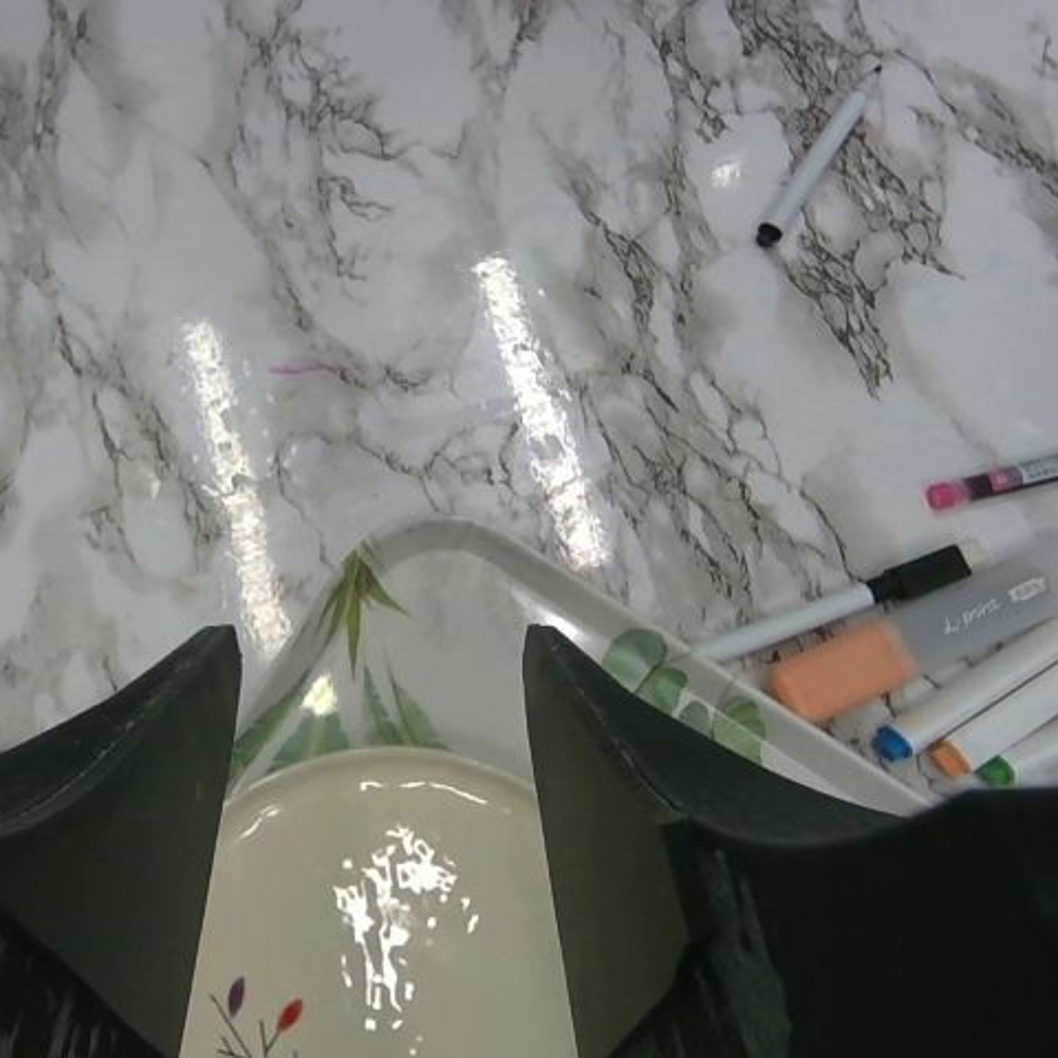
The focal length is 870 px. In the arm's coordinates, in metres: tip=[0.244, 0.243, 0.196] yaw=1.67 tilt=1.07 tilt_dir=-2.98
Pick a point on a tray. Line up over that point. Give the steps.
Tray: at (404, 655)
Going straight down, the gripper lands at: (452, 679)
Offset right in the image: about -0.018 m
Offset up in the image: about 0.010 m
Image right, in the arm's axes = (cos(yaw), sin(yaw)) = (cos(1.67), sin(1.67)) = (-0.099, 0.995)
Image up, in the arm's axes = (-sin(yaw), cos(yaw)) = (-0.995, -0.099)
Move = offset right * image right + offset up * image up = -0.018 * (-0.099, 0.995) + 0.010 * (-0.995, -0.099) = (-0.008, -0.019) m
Target = tip + move = (0.244, 0.243) + (-0.008, -0.019) = (0.236, 0.224) m
Distance to move = sqrt((-0.008)^2 + (-0.019)^2) = 0.021 m
Lined up already (within 0.02 m)? 0.021 >= 0.02, so no
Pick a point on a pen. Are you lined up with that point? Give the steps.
Pen: at (812, 166)
Going straight down, the gripper lands at: (452, 679)
Offset right in the image: about 0.146 m
Offset up in the image: about 0.197 m
Image right, in the arm's axes = (cos(yaw), sin(yaw)) = (cos(1.67), sin(1.67)) = (-0.099, 0.995)
Image up, in the arm's axes = (-sin(yaw), cos(yaw)) = (-0.995, -0.099)
Move = offset right * image right + offset up * image up = 0.146 * (-0.099, 0.995) + 0.197 * (-0.995, -0.099) = (-0.210, 0.126) m
Target = tip + move = (0.244, 0.243) + (-0.210, 0.126) = (0.034, 0.369) m
Distance to move = sqrt((-0.210)^2 + 0.126^2) = 0.245 m
Lined up (within 0.02 m)? 0.245 >= 0.02, so no
